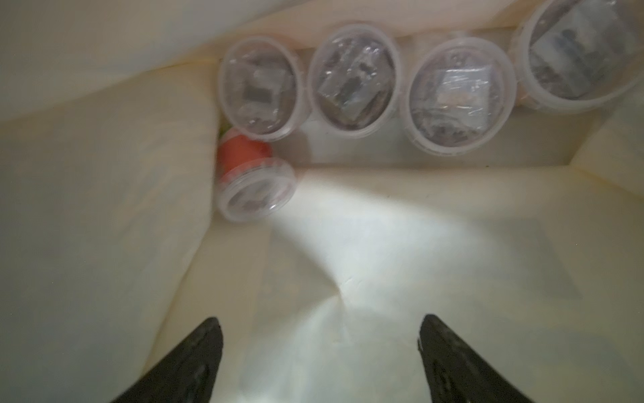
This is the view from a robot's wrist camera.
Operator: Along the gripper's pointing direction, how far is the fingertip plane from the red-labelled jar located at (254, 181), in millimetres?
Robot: 107 mm more.
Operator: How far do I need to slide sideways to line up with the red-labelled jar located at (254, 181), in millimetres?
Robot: My estimate is 55 mm left.
